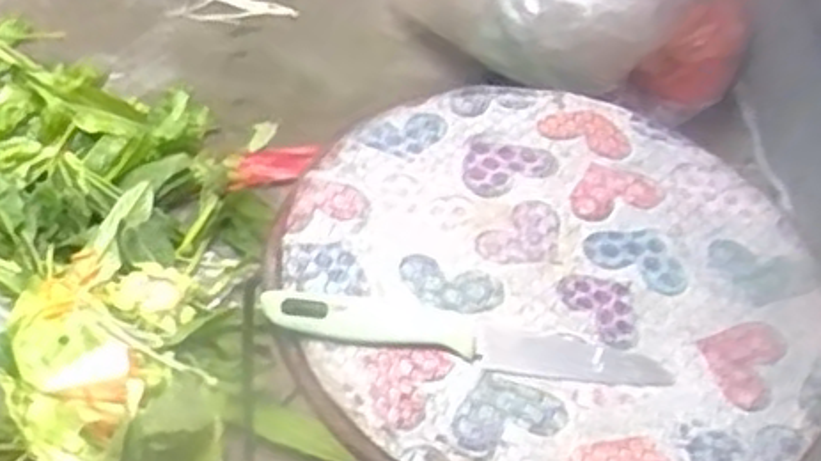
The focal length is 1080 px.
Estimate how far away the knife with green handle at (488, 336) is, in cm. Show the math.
Edge pixels: (258, 302), (672, 381)
Physical size ≈ 22.7 cm
Apparent size = √((672 − 258)² + (381 − 302)²) = 421 px
Distance from the camera = focal length × physical size ÷ apparent size = 1080 × 22.7 ÷ 421 = 58.2 cm
